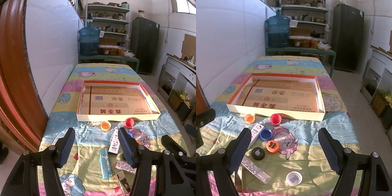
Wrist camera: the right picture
Operator: How wide is the red cap @ (275, 119), so I know how far to open the claw? I need it in millimeters. Number only.
Robot: 32
Operator: Estimate the real-world distance between the blue cap @ (266, 134) and the white cap @ (294, 178). I need it in millimeters. Number only.
Robot: 128
Operator: Tell me how far into the scene the blue cap @ (266, 134) sits, measured from the camera. I need it in millimeters. Number only.
Robot: 253
Operator: In this picture, how far from the camera is the white cap @ (294, 178)? I need it in millimeters. Number only.
Robot: 169
Operator: How far away does the red cap @ (275, 119) sit from the point where this was shot? I need it in millimeters. Number only.
Robot: 286
